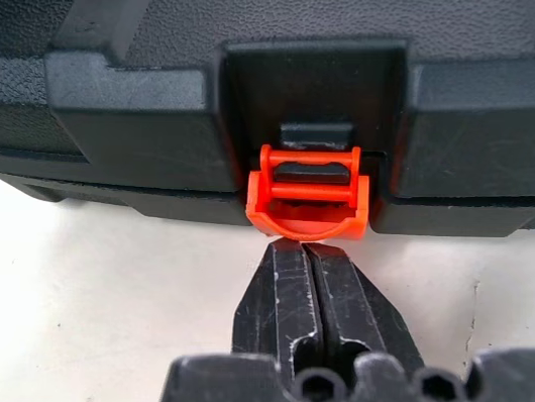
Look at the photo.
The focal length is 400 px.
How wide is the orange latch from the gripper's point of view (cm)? 3
